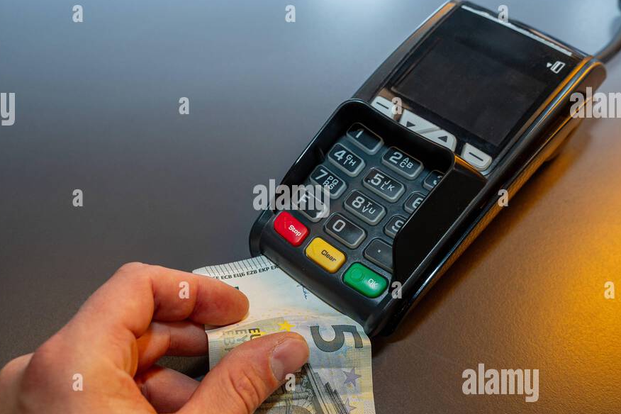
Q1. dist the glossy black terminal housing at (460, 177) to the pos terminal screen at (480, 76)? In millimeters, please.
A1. 54 millimeters.

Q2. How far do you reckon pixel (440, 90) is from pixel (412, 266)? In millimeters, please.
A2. 85 millimeters.

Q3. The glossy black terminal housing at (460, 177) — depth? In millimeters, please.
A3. 453 millimeters.

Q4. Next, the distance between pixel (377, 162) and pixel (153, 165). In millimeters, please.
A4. 96 millimeters.

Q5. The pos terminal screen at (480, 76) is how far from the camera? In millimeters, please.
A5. 483 millimeters.

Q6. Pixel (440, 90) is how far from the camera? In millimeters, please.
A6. 481 millimeters.

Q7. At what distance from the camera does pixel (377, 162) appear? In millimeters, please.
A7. 476 millimeters.

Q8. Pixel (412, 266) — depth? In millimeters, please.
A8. 437 millimeters.

